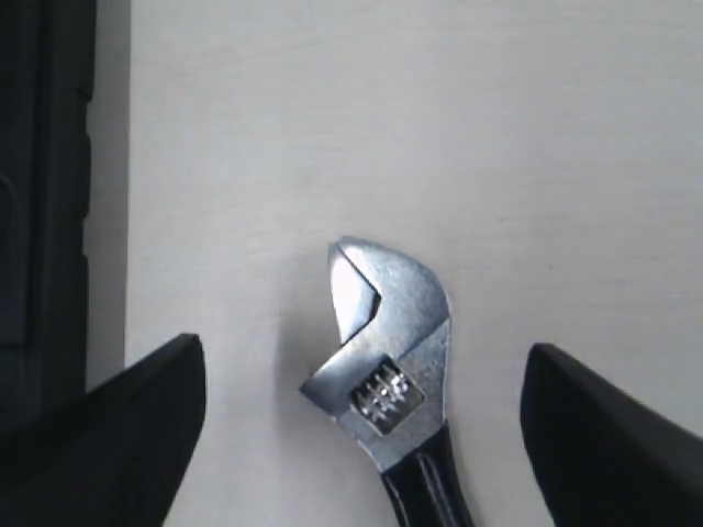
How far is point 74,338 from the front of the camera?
15.5cm

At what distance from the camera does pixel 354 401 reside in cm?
15.2

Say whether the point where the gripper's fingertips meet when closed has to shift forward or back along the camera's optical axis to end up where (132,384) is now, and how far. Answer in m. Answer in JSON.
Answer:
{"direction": "back", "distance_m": 0.030}

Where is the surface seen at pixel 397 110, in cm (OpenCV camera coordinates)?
(1.4, -4.1, 17.0)

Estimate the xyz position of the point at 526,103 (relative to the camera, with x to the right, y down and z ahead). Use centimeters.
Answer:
(5.3, -4.2, 16.5)

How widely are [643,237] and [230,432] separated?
5.23 inches

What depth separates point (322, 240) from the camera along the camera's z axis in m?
0.17

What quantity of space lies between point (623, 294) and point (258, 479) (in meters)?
0.12

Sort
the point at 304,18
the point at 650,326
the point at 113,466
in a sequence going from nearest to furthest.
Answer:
the point at 113,466 → the point at 650,326 → the point at 304,18

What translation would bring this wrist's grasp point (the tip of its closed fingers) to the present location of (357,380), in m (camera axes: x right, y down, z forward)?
(0.000, 0.006, 0.033)

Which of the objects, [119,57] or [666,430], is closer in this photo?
[666,430]

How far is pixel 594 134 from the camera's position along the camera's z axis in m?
0.16

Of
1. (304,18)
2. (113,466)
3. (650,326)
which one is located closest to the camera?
(113,466)

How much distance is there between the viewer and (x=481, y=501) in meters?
0.15

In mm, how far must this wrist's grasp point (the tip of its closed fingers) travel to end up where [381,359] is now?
33

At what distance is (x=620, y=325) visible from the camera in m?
0.15

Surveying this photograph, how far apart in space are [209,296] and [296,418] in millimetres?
45

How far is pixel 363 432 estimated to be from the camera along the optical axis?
151 millimetres

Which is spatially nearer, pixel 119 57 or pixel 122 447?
pixel 122 447

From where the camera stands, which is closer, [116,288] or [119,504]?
[119,504]

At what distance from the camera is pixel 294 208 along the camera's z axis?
16.9 cm

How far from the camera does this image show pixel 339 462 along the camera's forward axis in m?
0.16

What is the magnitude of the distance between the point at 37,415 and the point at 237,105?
10.6cm

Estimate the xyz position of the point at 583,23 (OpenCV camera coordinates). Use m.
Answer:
(0.071, -0.066, 0.167)

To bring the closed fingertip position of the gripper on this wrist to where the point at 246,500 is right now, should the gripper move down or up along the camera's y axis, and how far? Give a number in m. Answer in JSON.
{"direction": "down", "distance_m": 0.042}

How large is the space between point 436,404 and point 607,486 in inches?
3.00

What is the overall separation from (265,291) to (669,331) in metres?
0.12
